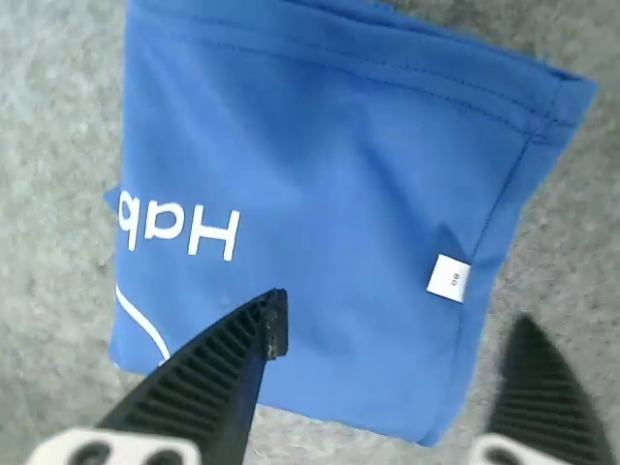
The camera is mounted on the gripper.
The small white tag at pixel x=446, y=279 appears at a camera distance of 187 mm.
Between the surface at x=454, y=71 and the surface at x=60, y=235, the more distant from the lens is the surface at x=60, y=235.
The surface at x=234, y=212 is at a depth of 182 mm.
